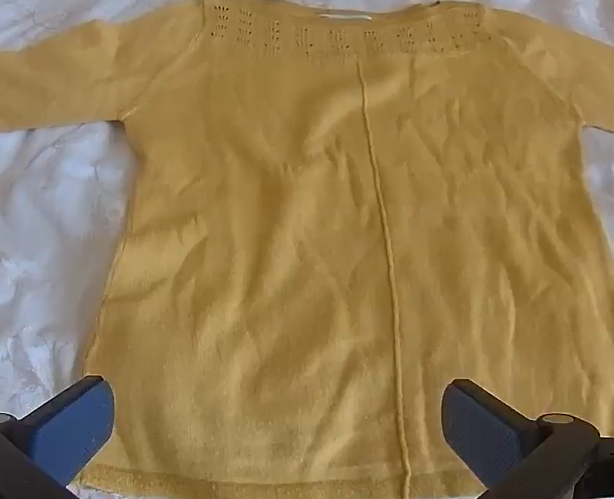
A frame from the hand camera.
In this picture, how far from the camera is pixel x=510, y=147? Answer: about 0.43 m
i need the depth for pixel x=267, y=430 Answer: about 0.32 m
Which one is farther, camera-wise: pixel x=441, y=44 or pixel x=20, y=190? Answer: pixel x=441, y=44
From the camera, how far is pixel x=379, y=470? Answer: about 0.31 m
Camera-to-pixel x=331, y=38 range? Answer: about 0.50 m
